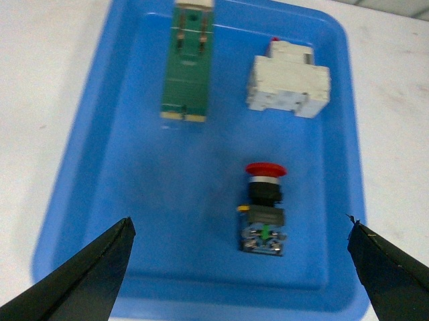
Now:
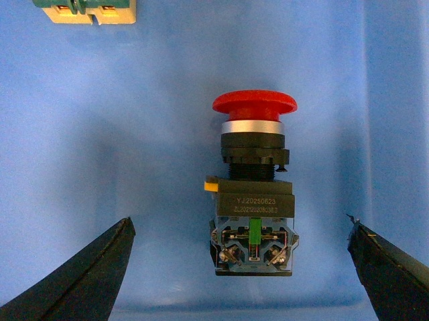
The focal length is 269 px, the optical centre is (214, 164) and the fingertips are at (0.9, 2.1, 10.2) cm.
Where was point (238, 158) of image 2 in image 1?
[257, 194]
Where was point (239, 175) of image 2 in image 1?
[257, 203]
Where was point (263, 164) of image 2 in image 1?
[269, 199]
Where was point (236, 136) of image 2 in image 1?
[257, 183]
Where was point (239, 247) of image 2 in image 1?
[256, 240]
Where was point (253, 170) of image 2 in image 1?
[265, 201]
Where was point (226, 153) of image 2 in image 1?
[251, 191]
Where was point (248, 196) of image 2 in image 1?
[262, 213]
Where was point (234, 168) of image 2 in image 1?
[254, 199]
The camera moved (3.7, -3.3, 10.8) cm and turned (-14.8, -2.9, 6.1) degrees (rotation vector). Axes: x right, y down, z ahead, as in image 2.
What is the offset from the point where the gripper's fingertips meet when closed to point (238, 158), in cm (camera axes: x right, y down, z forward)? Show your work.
In image 1: (257, 194)
Lens distortion: small
Corrected for the turn = (257, 194) rotated by (14.8, 2.9, -6.1) degrees = (271, 119)
Shift in y = 119 - 158 = -39 px
Pixels from centre = 119 - 164 = -45 px
Depth = (focal length · move down - pixels from centre · move ahead) / shift = (269 · (-3.3) - (-45) · 10.8) / (-39) = (-887.7 - (-486)) / (-39) = -401.7 / (-39) = 10.3 cm
Right of the camera = (x - centre x) · depth / focal length = (238 - 214) · 10.3 / 269 = 0.9 cm
Down from the camera = (y - centre y) · depth / focal length = (158 - 164) · 10.3 / 269 = -0.2 cm
From the fingertips = (right, down, depth) - fingertips = (0.9, -0.2, 10.3) - (0.9, 2.1, 10.2) = (0.0, -2.3, 0.1) cm
If I closed now, would that point be between the fingertips? no
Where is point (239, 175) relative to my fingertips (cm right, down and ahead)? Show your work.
In image 1: (257, 203)
Lens distortion: small
Corrected for the turn = (257, 203) rotated by (14.8, 2.9, -6.1) degrees = (271, 128)
Shift in y = 128 - 175 = -47 px
Pixels from centre = 128 - 164 = -36 px
Depth = (focal length · move down - pixels from centre · move ahead) / shift = (269 · (-3.3) - (-36) · 10.8) / (-47) = (-887.7 - (-388.8)) / (-47) = -498.9 / (-47) = 10.6 cm
Right of the camera = (x - centre x) · depth / focal length = (239 - 214) · 10.6 / 269 = 1.0 cm
Down from the camera = (y - centre y) · depth / focal length = (175 - 164) · 10.6 / 269 = 0.4 cm
From the fingertips = (right, down, depth) - fingertips = (1.0, 0.4, 10.6) - (0.9, 2.1, 10.2) = (0.1, -1.7, 0.4) cm
If I closed now, would that point be between the fingertips? maybe
